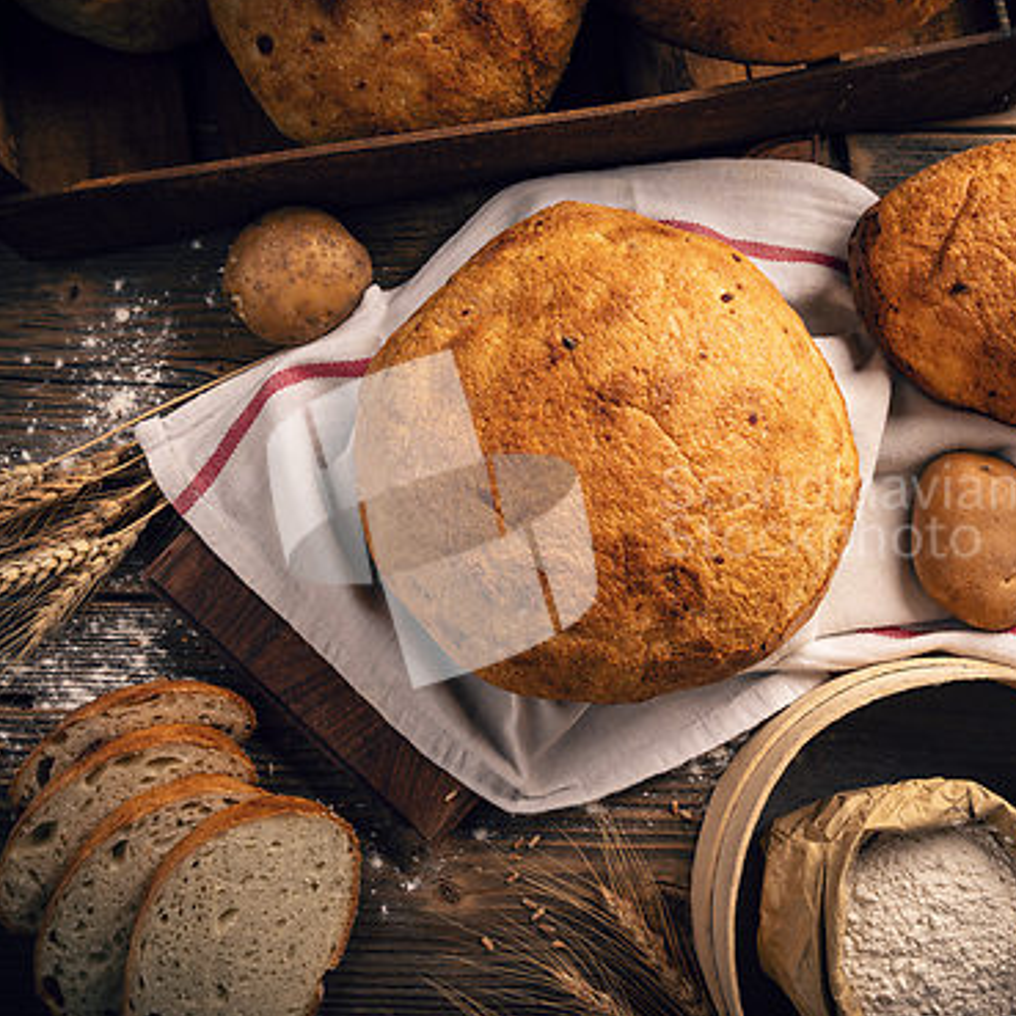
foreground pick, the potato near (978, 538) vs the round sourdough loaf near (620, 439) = The round sourdough loaf
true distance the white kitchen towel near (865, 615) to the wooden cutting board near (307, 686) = 28.7 cm
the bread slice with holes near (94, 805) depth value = 48.3 cm
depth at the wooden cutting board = 48.5 cm
